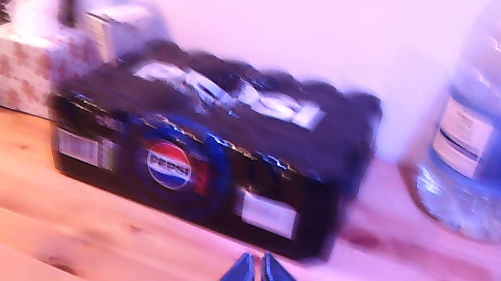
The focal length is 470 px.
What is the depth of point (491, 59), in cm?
51.4
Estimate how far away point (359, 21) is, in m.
0.647
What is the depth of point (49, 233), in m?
0.537
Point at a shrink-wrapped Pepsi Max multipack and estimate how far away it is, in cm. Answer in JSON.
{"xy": [255, 156], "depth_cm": 49.7}
